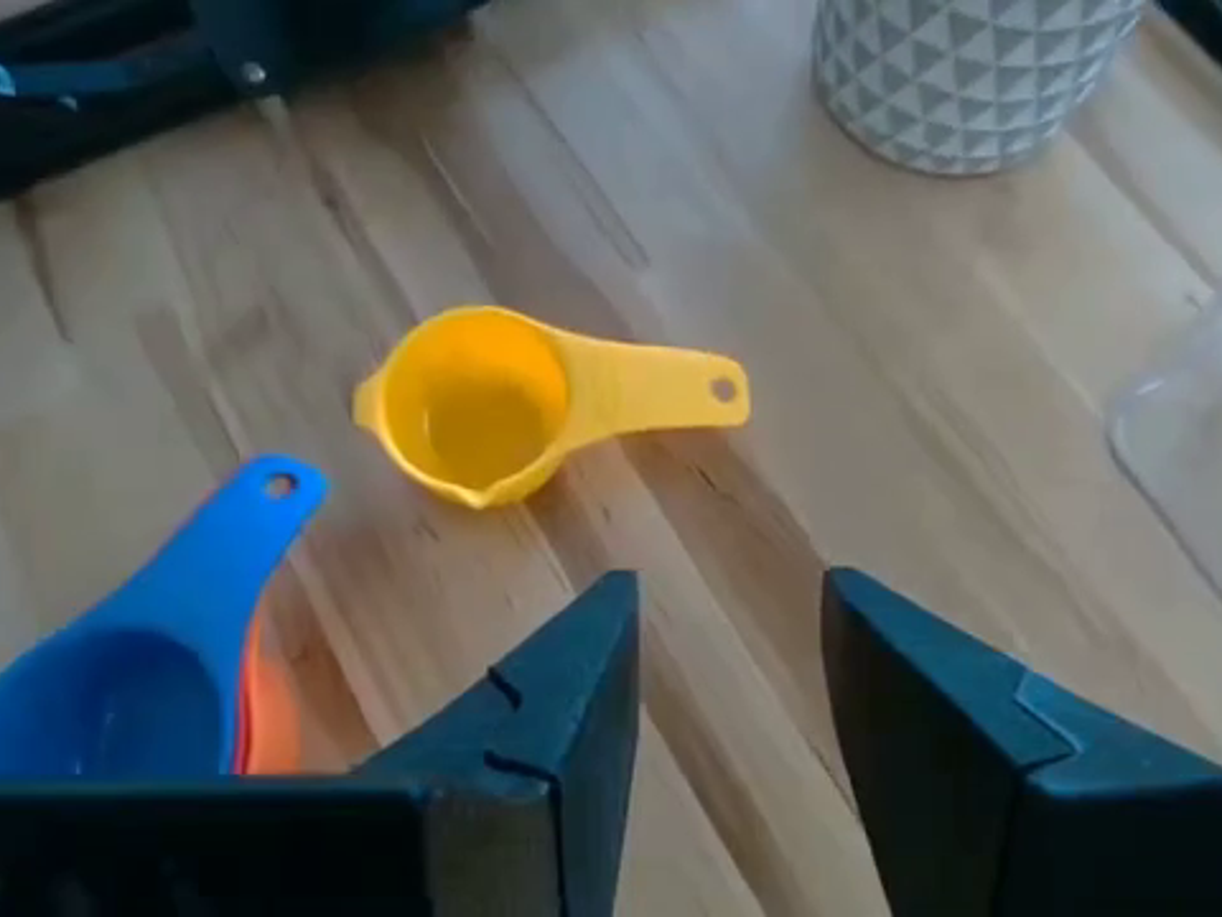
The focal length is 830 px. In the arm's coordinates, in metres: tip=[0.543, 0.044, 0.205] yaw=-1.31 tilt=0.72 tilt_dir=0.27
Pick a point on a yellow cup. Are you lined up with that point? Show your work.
Yellow cup: at (477, 406)
Where the gripper would land if lowered straight down: (697, 709)
Error right in the picture: about -0.088 m
Error up in the picture: about 0.118 m
Picture right, in the arm's axes = (cos(yaw), sin(yaw)) = (cos(-1.31), sin(-1.31)) = (0.258, -0.966)
Picture up, in the arm's axes = (-sin(yaw), cos(yaw)) = (0.966, 0.258)
Move = error right * picture right + error up * picture up = -0.088 * (0.258, -0.966) + 0.118 * (0.966, 0.258) = (0.091, 0.115) m
Target = tip + move = (0.543, 0.044) + (0.091, 0.115) = (0.634, 0.159) m
Distance to move = sqrt(0.091^2 + 0.115^2) = 0.147 m
Lined up (within 0.02 m)? 0.147 >= 0.02, so no
